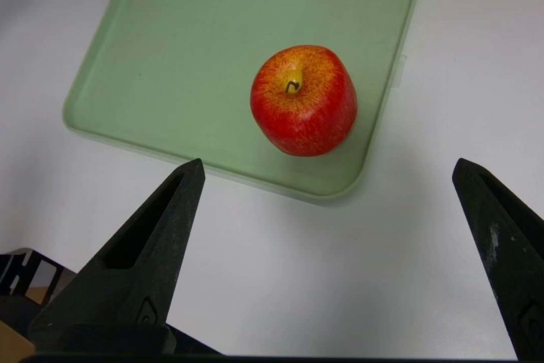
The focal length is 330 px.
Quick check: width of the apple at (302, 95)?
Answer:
approximately 2.8 in
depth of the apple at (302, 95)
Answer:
approximately 8.5 in
